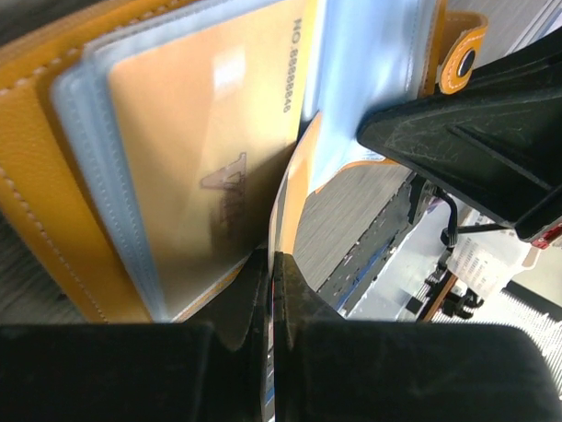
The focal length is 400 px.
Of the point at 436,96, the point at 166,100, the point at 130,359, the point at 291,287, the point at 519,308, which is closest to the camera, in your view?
the point at 130,359

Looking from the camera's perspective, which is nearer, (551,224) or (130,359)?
(130,359)

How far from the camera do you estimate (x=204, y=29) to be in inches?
2.82

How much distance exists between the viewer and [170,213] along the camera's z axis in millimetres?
92

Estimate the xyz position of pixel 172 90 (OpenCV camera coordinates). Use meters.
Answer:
(-0.020, -0.022, 0.073)

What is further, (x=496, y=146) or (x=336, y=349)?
(x=496, y=146)

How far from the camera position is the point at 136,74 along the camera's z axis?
0.214ft

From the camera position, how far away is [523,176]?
0.563 feet

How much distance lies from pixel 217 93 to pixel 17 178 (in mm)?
41

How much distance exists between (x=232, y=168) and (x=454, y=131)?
4.09 inches

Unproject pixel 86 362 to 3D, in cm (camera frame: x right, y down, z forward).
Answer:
(-1.6, 1.2, 3.1)

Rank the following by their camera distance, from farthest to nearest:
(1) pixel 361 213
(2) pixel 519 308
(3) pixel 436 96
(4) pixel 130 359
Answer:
(2) pixel 519 308, (1) pixel 361 213, (3) pixel 436 96, (4) pixel 130 359

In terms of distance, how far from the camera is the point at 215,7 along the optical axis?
71mm

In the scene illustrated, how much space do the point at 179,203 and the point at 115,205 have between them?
18 mm

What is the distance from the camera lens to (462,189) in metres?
0.177

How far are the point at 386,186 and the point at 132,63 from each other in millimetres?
234

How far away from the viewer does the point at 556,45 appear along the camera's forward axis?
152 mm

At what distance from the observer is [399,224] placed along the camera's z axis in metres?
0.355

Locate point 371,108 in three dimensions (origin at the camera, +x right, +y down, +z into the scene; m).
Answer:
(0.038, -0.043, 0.166)

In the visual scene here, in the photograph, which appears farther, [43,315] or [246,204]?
[246,204]

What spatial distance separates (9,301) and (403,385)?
0.284 feet

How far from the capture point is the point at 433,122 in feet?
0.525

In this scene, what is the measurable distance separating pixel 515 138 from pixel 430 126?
35mm
